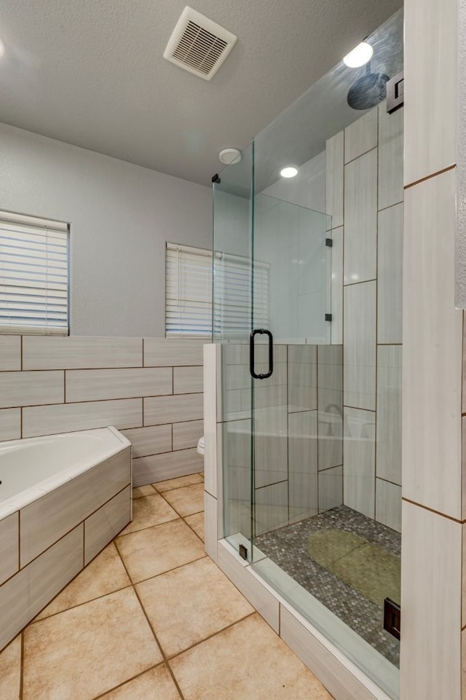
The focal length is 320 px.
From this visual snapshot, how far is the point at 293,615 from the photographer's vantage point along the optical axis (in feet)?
3.82

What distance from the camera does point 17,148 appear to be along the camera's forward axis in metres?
2.22

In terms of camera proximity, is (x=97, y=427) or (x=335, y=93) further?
(x=97, y=427)

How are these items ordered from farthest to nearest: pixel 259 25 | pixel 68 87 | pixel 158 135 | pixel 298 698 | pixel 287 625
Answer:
pixel 158 135, pixel 68 87, pixel 259 25, pixel 287 625, pixel 298 698

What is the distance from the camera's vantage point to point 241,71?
69.3 inches

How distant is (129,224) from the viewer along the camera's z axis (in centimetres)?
266

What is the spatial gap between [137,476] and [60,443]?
72cm

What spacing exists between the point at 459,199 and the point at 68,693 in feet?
5.91

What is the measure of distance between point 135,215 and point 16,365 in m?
1.48

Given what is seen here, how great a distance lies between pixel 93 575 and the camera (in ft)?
5.19

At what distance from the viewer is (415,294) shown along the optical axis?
77 cm

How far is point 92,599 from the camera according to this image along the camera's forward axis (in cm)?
143

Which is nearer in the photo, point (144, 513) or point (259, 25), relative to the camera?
point (259, 25)

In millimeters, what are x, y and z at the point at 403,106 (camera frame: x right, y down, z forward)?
(470, -673, 887)

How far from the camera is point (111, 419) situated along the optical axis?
253cm

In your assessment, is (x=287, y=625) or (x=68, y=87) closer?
(x=287, y=625)

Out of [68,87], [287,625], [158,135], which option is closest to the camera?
[287,625]

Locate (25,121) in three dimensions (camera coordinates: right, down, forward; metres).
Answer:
(-1.39, -1.53, 2.14)

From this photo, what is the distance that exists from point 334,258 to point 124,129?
5.63 feet

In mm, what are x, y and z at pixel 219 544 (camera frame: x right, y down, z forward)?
(-69, 990, 1634)

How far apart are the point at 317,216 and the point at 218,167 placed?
120cm

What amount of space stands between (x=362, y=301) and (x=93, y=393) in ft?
6.57

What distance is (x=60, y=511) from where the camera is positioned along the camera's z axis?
1.49 metres
